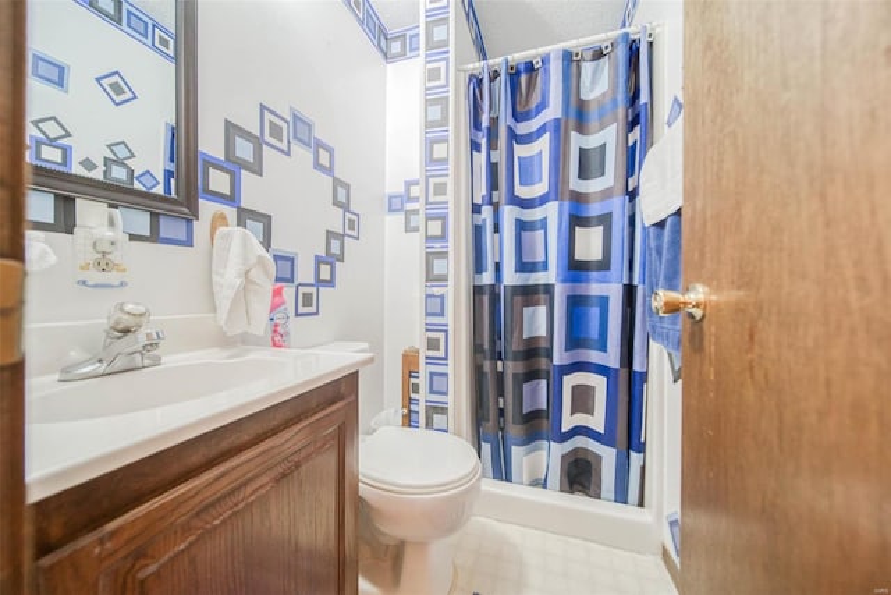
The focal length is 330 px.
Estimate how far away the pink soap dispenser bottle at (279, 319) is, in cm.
105.8
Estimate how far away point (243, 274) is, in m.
0.867
